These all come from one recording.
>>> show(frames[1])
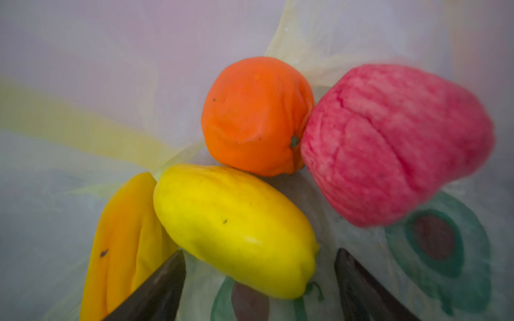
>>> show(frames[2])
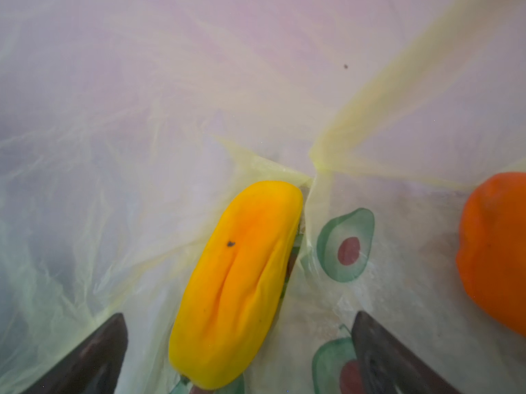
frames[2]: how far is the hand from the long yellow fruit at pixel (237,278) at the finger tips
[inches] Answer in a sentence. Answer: The separation between the fingertips and the long yellow fruit at pixel (237,278) measures 1.4 inches.
